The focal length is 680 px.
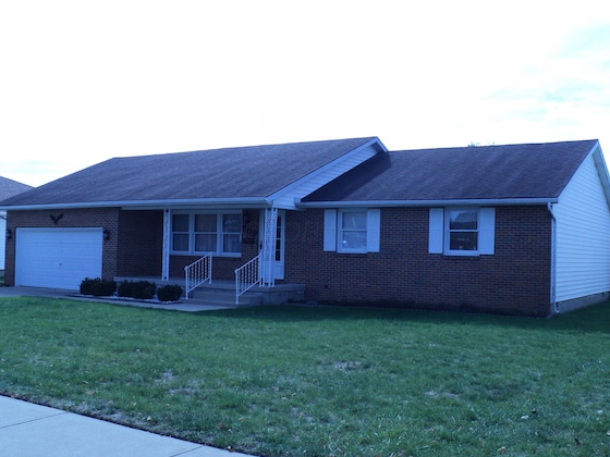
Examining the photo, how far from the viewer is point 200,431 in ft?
21.1

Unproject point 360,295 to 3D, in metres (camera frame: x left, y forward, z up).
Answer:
(-1.48, 18.26, -1.80)

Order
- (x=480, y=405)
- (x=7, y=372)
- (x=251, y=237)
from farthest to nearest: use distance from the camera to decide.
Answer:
(x=251, y=237)
(x=7, y=372)
(x=480, y=405)

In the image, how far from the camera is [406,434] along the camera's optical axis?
20.3ft

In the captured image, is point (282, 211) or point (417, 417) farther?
point (282, 211)

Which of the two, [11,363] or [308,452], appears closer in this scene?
[308,452]

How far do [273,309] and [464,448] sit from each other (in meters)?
10.9

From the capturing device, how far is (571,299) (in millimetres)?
17960

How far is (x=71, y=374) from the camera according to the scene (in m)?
8.52

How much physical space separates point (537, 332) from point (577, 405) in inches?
233

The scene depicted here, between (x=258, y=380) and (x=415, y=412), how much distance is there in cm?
217

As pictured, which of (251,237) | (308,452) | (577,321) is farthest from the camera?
(251,237)

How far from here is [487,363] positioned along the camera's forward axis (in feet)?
31.1

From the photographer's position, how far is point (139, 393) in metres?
7.71

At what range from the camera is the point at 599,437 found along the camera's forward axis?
612cm

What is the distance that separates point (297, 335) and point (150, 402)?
16.0 ft

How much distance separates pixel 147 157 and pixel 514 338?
1934cm

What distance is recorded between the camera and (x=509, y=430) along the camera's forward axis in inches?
249

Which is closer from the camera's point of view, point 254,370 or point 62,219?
point 254,370

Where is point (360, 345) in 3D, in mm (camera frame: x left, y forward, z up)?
(-892, 11005, -1899)

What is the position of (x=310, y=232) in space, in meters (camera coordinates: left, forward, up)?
(-0.17, 19.01, -0.11)

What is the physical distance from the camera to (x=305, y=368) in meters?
9.02

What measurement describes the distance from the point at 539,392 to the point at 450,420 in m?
1.80
